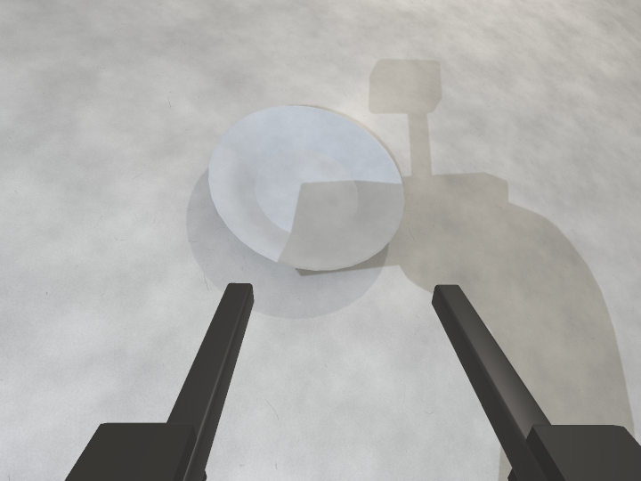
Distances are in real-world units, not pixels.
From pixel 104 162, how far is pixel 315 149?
0.569ft

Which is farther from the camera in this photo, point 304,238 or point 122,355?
point 304,238

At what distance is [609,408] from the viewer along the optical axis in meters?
0.260

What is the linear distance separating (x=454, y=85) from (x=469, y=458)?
15.61 inches

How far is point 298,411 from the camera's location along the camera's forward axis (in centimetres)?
20.9

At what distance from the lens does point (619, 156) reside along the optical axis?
1.381 ft

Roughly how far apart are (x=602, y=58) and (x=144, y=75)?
68.8 centimetres

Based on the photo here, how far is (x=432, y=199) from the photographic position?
1.034ft

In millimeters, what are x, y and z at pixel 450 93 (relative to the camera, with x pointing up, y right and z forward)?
(181, 160, 398)

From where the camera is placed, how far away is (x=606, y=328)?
29.4 centimetres

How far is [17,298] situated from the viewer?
0.660ft

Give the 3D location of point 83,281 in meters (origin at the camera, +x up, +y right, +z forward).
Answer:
(-0.027, -0.157, 0.214)

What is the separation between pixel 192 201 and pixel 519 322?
0.949 feet

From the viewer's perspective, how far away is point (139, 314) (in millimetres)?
213

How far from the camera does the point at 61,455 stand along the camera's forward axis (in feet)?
0.572

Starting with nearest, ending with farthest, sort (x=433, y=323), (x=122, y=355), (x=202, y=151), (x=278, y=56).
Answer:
(x=122, y=355) → (x=433, y=323) → (x=202, y=151) → (x=278, y=56)

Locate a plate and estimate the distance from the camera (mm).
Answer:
(306,188), 282 mm

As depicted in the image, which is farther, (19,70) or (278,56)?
(278,56)
